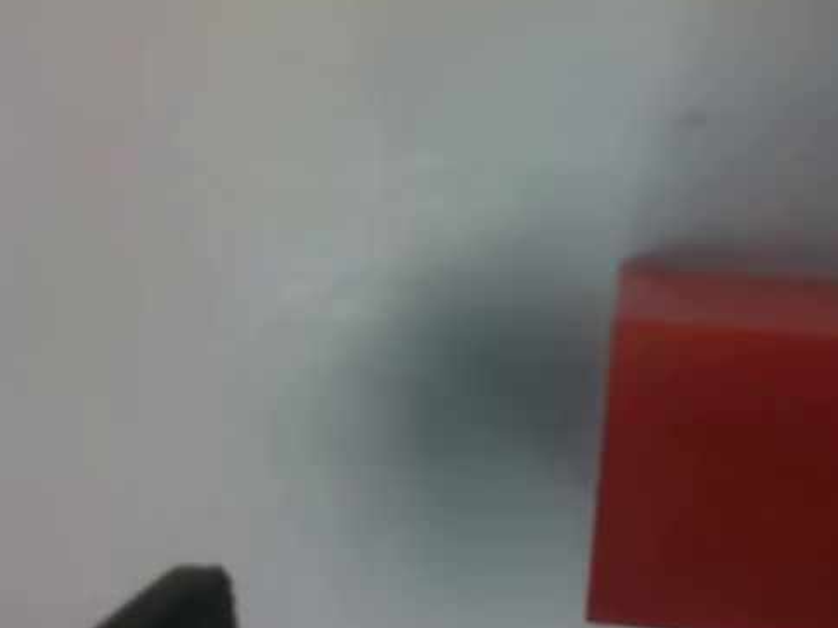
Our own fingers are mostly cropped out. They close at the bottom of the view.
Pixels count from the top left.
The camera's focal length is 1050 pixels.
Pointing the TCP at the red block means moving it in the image up.
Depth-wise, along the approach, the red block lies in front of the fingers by 1.2 centimeters.
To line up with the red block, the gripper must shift right.
